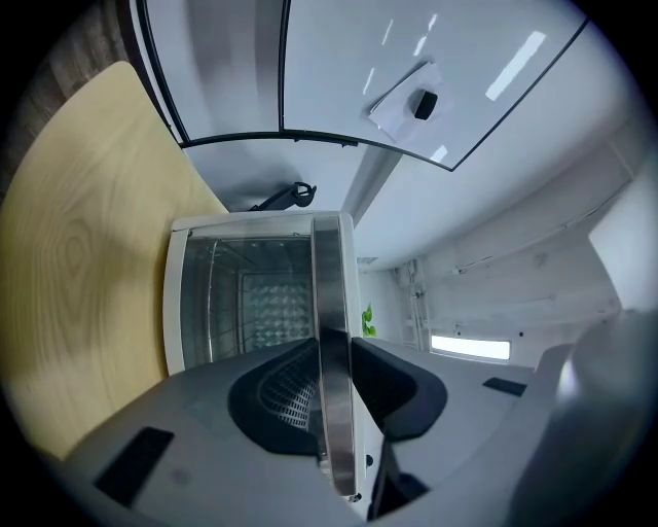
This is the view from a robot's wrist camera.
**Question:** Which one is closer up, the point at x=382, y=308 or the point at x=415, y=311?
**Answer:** The point at x=415, y=311.

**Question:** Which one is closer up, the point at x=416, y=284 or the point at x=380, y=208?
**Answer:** The point at x=380, y=208.

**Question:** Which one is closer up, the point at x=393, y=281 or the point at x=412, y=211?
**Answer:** The point at x=412, y=211.

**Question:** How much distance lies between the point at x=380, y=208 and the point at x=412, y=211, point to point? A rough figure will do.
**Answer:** 0.3 metres.

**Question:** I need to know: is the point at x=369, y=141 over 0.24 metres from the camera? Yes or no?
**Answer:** Yes.

